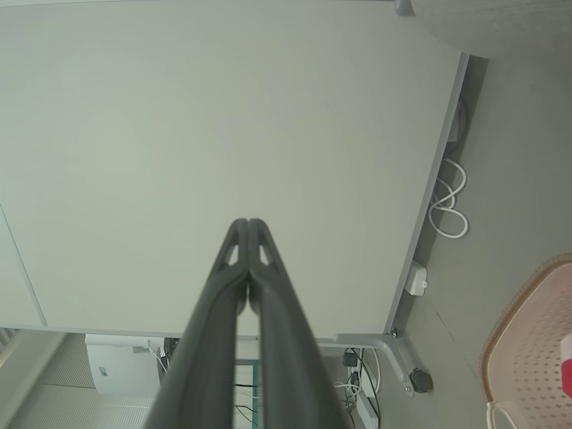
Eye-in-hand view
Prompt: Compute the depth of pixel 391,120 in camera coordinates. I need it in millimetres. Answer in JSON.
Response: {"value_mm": 704}

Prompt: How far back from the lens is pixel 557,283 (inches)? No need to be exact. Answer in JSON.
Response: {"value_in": 16}

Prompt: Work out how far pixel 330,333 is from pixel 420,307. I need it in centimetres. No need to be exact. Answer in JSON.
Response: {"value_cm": 30}

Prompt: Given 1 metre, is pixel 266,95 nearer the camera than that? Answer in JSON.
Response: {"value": true}

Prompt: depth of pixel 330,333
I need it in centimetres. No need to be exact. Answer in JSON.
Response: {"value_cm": 102}

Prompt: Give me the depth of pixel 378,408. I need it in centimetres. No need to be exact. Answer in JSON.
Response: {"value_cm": 126}

